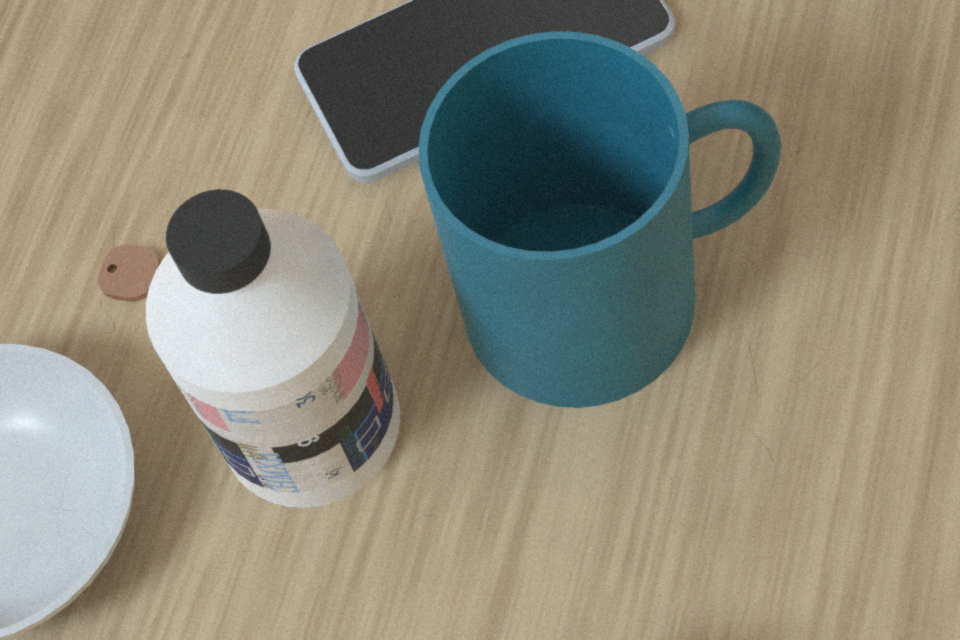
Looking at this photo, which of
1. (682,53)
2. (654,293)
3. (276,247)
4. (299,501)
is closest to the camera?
(276,247)

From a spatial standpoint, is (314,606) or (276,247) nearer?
(276,247)

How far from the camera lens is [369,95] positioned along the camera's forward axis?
0.732 m

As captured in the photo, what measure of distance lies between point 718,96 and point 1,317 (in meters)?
0.300

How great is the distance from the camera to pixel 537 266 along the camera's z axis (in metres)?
0.571

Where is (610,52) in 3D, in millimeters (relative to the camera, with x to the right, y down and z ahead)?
(44, -90, 604)

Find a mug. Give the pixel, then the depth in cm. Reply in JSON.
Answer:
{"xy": [569, 183], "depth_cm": 68.7}

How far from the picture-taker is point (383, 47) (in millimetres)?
742

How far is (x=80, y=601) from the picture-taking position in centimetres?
65.4

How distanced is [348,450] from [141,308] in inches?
4.97

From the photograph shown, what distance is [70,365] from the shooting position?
66.4 cm

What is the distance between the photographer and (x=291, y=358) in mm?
571

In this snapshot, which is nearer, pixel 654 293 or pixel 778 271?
pixel 654 293

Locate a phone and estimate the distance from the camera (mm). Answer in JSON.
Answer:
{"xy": [419, 52], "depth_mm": 739}

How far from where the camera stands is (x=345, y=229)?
71.3 cm

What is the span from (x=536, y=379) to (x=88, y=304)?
0.619 feet

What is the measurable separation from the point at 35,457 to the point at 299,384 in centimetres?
15.2

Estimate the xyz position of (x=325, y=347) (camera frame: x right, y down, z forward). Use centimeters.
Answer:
(-5.0, 0.9, 57.6)

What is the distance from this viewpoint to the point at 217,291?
55.3 centimetres
